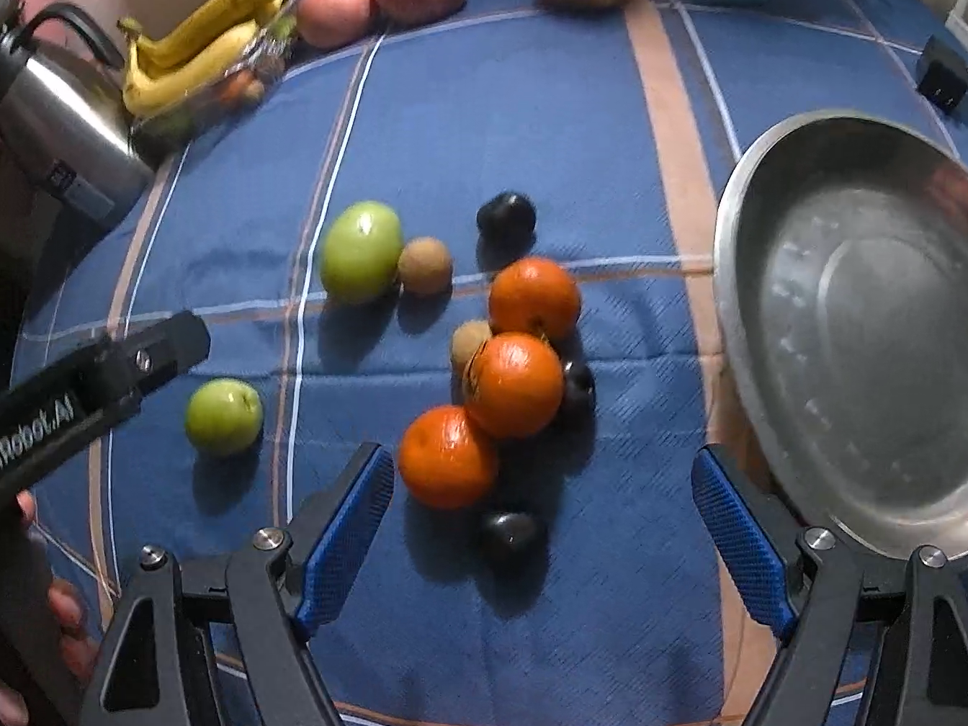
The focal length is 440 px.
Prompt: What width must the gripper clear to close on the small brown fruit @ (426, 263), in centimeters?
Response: The small brown fruit @ (426, 263): about 2.5 cm.

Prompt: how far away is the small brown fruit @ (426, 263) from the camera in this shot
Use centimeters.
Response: Roughly 18.7 cm.

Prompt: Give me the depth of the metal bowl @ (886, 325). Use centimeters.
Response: The camera is 16.8 cm from the metal bowl @ (886, 325).

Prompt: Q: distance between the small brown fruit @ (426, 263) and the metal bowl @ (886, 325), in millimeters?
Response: That's roughly 223 mm.

